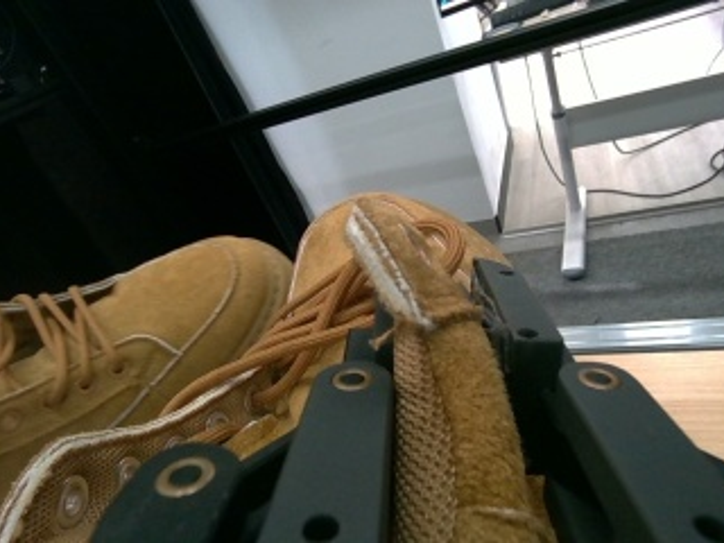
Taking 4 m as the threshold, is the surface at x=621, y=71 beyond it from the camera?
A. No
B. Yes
A.
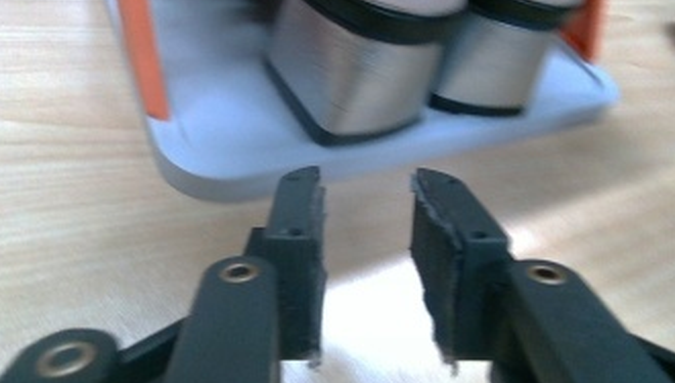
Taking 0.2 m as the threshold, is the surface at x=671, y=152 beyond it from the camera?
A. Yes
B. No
A.
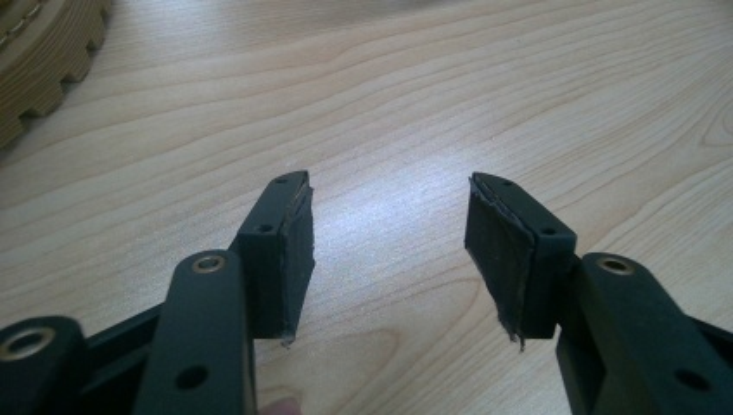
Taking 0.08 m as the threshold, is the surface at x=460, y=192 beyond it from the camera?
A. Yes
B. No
A.
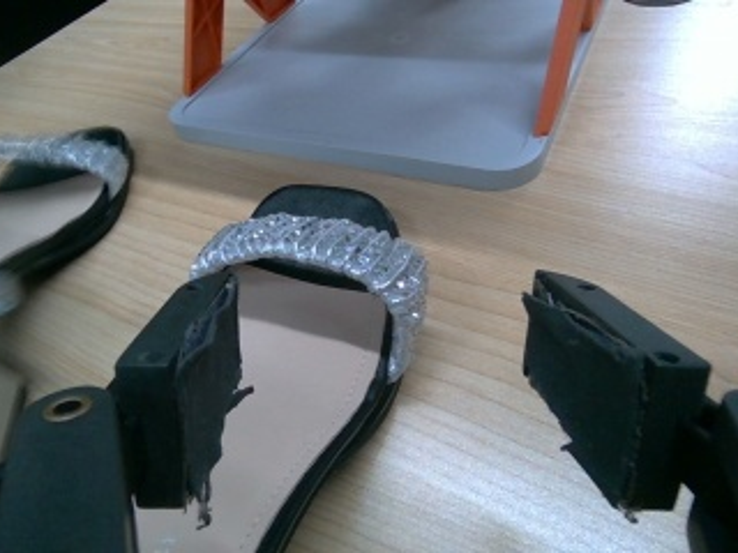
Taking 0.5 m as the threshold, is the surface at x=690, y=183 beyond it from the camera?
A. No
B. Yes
A.
